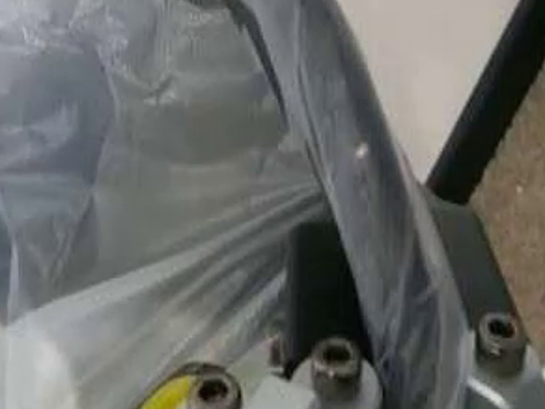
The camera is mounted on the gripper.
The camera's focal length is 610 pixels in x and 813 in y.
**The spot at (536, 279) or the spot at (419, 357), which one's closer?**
the spot at (419, 357)

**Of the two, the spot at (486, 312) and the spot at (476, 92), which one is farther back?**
the spot at (476, 92)

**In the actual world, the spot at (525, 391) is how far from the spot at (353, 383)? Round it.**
1 in

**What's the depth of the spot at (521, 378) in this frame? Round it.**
3 in

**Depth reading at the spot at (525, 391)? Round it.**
3 in

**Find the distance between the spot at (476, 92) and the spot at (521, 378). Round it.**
17 in

